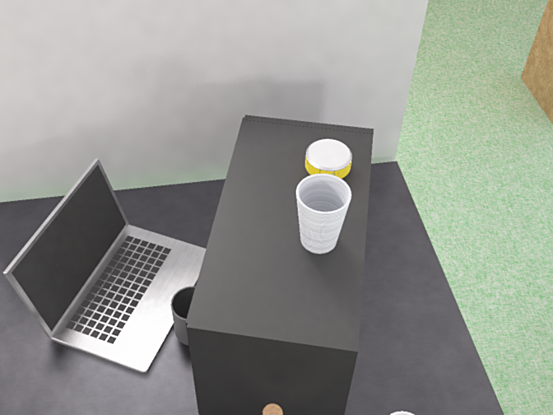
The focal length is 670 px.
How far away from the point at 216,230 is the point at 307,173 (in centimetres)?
21.5

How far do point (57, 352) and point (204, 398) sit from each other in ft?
1.140

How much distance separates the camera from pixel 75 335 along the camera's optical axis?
4.396ft

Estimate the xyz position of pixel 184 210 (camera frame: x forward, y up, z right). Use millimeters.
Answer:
(1594, -7, -220)

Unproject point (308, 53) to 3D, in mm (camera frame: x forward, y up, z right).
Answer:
(1481, 342, 70)

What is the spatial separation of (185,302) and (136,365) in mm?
157

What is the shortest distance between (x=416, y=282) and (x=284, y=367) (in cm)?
51.1

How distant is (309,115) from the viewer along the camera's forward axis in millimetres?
1615

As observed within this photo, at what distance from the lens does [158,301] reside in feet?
4.595

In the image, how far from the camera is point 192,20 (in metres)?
1.373

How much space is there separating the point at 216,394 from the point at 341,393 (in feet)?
0.728

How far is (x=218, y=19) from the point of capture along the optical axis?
1.381m

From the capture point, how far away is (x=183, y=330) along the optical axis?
130.7 centimetres

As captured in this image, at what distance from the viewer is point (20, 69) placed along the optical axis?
138.6cm

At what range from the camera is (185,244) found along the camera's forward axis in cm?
150.7

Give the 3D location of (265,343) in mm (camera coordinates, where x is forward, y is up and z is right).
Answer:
(1016, -208, -17)

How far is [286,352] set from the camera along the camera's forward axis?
1024mm

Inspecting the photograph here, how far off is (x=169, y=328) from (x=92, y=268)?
228mm
